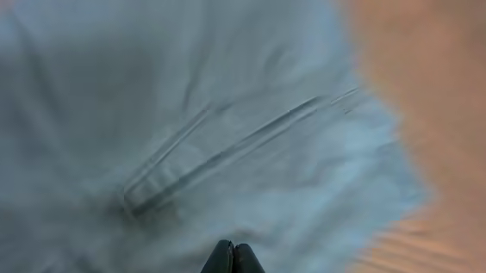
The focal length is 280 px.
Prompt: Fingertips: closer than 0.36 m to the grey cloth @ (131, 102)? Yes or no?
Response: yes

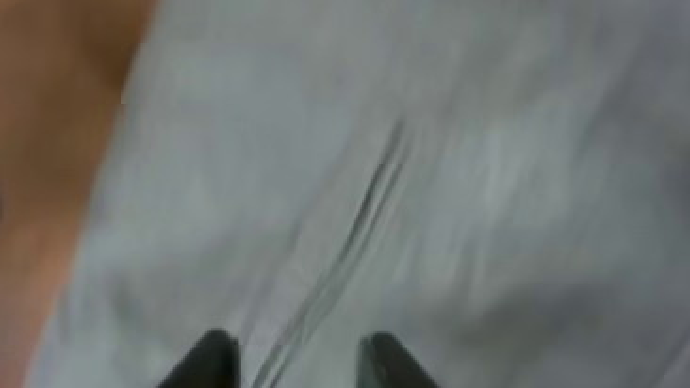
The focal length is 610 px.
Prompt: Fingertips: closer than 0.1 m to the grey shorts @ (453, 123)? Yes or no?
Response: no

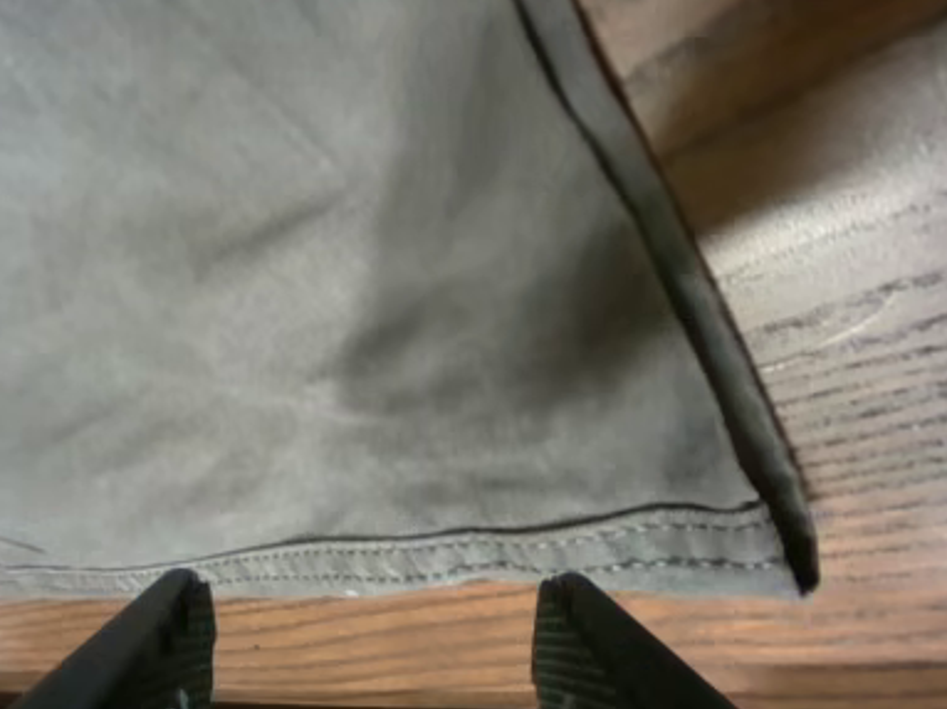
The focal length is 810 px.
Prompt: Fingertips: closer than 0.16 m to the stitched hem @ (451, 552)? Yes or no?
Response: yes

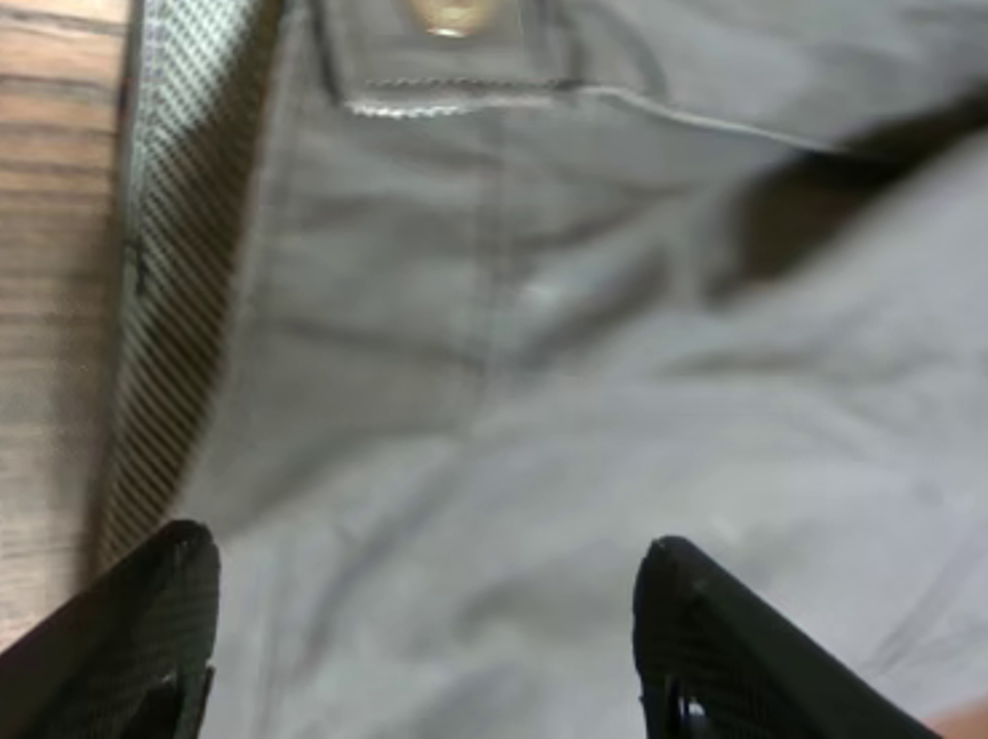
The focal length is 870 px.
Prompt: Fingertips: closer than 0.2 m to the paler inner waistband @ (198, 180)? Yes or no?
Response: yes

